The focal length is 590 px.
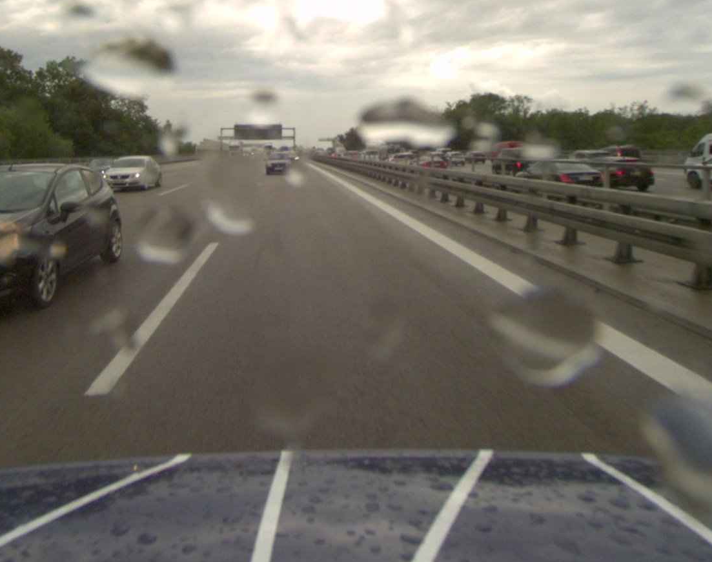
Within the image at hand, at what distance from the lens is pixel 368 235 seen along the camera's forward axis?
10658 millimetres

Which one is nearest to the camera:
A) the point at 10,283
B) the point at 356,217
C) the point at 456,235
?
the point at 10,283

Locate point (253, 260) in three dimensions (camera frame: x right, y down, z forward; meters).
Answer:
(-1.60, -0.31, 8.82)

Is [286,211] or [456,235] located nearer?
[456,235]

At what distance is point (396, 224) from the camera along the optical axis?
39.0ft

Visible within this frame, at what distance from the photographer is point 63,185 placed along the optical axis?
6.65m

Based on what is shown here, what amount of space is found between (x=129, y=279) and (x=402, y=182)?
483 inches

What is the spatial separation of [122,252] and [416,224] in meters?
5.98

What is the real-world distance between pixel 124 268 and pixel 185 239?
8.77 feet

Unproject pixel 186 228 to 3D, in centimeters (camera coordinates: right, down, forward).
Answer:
(-369, -110, 1234)

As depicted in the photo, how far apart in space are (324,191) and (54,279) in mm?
15687

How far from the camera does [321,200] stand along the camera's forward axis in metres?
17.6

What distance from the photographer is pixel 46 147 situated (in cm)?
5600

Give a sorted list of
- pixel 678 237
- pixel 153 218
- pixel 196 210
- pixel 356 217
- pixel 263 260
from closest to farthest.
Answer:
1. pixel 263 260
2. pixel 678 237
3. pixel 356 217
4. pixel 153 218
5. pixel 196 210

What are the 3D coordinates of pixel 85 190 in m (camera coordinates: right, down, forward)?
(-3.57, -1.14, 7.25)

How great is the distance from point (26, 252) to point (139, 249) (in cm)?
436

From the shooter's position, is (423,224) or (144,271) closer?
(144,271)

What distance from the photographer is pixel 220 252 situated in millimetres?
9525

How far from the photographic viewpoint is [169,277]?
7.78 meters

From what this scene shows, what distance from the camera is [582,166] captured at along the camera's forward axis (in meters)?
11.0

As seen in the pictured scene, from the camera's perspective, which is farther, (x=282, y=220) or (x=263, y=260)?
(x=282, y=220)

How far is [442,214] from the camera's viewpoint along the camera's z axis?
1309cm

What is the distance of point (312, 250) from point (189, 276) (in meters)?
2.43
